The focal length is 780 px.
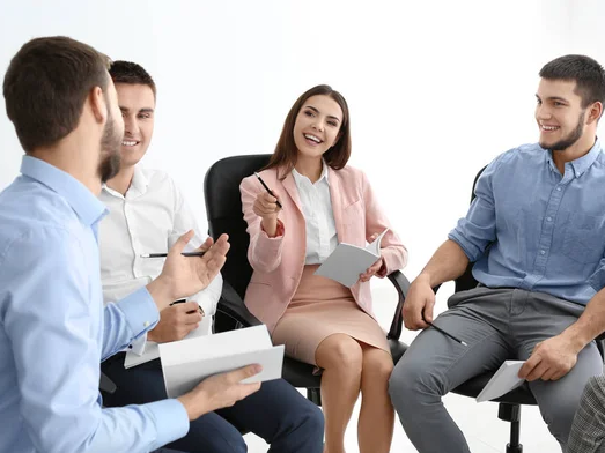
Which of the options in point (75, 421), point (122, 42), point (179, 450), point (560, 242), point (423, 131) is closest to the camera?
point (75, 421)

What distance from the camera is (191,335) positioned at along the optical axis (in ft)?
7.22

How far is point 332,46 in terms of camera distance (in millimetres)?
4833

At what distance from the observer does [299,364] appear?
7.63 feet

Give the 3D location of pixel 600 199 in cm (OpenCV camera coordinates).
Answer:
(92, -8, 240)

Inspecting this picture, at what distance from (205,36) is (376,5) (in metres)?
1.14

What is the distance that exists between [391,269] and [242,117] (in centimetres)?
232

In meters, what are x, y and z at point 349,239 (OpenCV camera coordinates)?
(0.16, 0.04, 2.63)

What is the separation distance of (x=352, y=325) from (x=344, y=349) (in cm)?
18

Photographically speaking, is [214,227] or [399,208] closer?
[214,227]

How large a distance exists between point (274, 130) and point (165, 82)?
2.33 ft

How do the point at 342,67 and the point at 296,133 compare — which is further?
the point at 342,67

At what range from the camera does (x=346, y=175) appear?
275cm

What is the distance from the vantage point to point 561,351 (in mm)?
2111

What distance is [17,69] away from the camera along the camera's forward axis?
4.32 feet

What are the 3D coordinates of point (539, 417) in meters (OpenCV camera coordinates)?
(1.02, 0.82, 3.34)

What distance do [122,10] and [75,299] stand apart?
336 cm

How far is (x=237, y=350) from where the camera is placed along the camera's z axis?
5.25 feet

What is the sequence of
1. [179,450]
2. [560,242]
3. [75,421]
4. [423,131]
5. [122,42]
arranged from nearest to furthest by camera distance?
[75,421], [179,450], [560,242], [122,42], [423,131]

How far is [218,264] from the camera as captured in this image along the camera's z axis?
1894mm

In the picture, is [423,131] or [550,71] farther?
[423,131]

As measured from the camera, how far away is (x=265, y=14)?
4.61 meters

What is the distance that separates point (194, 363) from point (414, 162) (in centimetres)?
388
